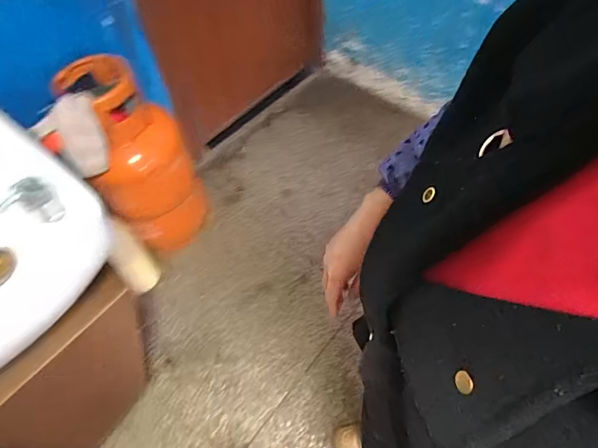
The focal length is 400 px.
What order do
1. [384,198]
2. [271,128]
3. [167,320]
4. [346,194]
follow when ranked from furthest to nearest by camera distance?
1. [271,128]
2. [346,194]
3. [167,320]
4. [384,198]

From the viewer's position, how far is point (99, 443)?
1.156 metres

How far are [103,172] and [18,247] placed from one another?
0.267m

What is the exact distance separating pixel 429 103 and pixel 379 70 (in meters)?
0.273

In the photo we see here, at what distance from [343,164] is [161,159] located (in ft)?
2.555

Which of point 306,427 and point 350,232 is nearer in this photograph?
point 350,232

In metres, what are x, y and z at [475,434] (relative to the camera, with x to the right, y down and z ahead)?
(0.082, 0.098, 0.187)

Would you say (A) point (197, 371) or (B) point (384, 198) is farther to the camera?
(A) point (197, 371)

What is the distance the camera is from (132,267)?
1311mm

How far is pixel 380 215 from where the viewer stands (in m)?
0.456

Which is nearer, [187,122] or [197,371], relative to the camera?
[197,371]

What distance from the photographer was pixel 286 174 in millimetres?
1669

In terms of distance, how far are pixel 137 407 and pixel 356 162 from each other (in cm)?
118.0

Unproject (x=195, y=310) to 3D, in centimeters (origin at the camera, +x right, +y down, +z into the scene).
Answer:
(-34.9, 29.3, 137.4)

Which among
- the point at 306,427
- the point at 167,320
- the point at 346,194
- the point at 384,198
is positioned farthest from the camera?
the point at 346,194

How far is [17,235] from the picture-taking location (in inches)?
35.55

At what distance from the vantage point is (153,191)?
1.235m

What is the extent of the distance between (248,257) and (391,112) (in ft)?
3.149

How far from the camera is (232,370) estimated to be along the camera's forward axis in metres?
1.265

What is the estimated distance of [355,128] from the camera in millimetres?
1809

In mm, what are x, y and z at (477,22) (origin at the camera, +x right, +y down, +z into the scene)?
(673, -760, 1488)

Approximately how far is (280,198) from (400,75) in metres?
0.794

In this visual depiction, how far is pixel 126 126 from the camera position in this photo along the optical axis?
3.505 feet
